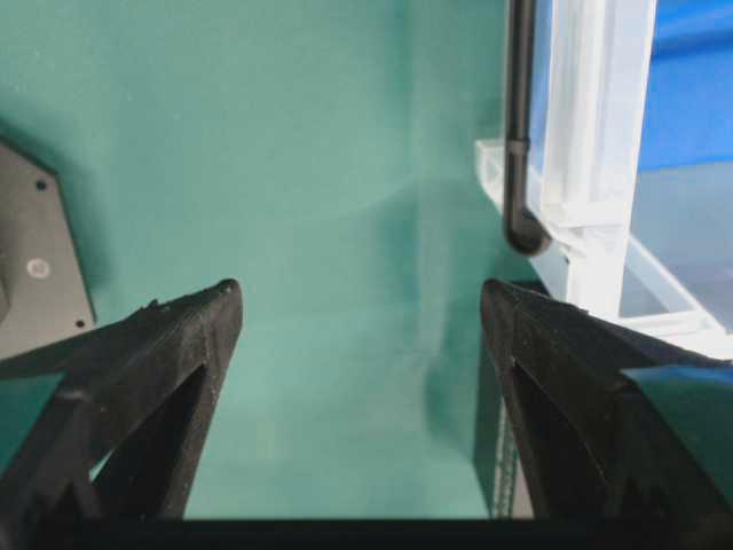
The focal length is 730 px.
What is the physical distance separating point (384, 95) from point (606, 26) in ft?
0.55

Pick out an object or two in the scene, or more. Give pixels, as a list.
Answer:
- black curved cable (521, 138)

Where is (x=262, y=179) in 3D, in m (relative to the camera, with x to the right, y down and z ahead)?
(-0.047, -0.046, 0.374)

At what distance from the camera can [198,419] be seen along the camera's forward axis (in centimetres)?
14.2

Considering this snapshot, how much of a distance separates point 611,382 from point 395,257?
0.31 m

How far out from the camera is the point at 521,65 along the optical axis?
10.72 inches

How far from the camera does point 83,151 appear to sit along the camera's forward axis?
1.173 ft

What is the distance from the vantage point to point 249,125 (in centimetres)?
36.0

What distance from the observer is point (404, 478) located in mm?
484

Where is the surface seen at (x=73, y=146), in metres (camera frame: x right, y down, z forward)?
(-0.137, -0.061, 0.356)

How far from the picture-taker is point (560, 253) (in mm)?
279

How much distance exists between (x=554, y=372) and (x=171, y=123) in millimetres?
281

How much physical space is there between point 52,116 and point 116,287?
0.315ft

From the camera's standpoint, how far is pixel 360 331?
424 mm

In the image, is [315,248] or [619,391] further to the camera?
[315,248]

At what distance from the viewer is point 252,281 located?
0.40m

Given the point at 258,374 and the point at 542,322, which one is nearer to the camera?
the point at 542,322

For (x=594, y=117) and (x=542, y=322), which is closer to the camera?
(x=542, y=322)
